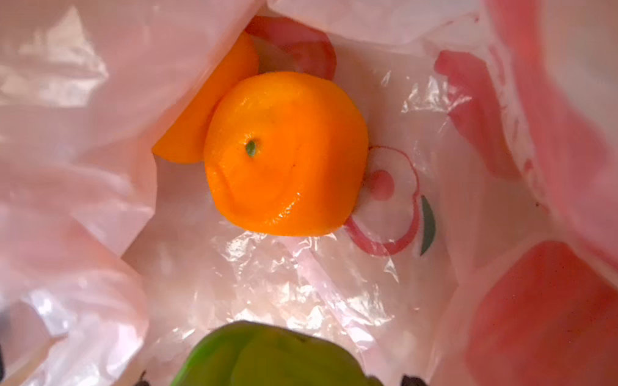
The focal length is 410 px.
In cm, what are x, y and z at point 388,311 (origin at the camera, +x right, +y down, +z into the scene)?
(3.6, 5.0, 19.4)

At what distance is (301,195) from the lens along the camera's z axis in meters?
0.164

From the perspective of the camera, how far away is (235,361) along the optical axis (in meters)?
0.084

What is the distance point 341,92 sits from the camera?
0.169 metres

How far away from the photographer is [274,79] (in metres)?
0.164

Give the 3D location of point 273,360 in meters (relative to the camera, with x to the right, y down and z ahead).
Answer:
(-0.008, 0.031, 0.084)

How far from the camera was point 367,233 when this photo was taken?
0.651ft

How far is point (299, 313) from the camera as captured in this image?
0.213 metres

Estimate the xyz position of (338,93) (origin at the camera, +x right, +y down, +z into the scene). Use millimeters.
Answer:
(11, -38, 167)

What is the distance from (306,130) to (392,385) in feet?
0.373

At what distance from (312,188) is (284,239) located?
0.060 metres

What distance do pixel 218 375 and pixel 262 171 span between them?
9.3 centimetres

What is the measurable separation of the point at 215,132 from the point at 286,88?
0.126ft

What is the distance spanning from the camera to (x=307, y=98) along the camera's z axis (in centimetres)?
15.9

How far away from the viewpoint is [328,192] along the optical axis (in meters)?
0.167

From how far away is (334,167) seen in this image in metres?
0.166
